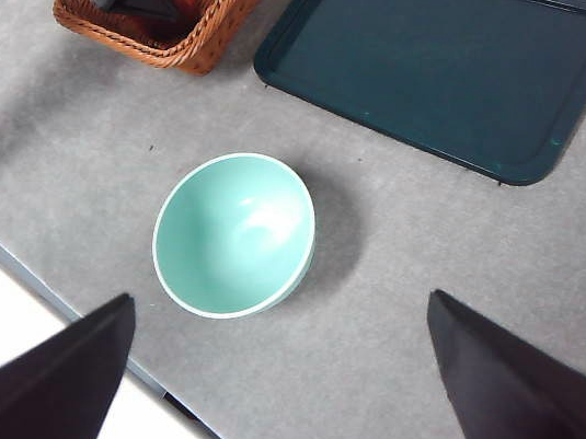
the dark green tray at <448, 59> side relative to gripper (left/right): Right.
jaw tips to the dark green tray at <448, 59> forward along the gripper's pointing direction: 308 millimetres.
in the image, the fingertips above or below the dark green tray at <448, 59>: Below.
